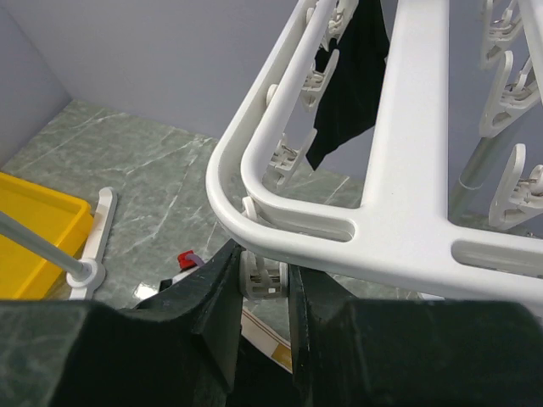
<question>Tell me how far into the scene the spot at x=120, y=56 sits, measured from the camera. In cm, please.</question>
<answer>69.7 cm</answer>
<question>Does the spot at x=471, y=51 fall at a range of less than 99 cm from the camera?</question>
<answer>yes</answer>
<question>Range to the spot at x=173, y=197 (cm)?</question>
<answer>69.2 cm</answer>
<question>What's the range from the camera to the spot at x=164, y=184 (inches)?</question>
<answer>28.1 in</answer>
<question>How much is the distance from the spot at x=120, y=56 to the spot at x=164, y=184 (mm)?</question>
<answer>284 mm</answer>
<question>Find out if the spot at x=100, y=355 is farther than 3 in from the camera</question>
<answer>no</answer>
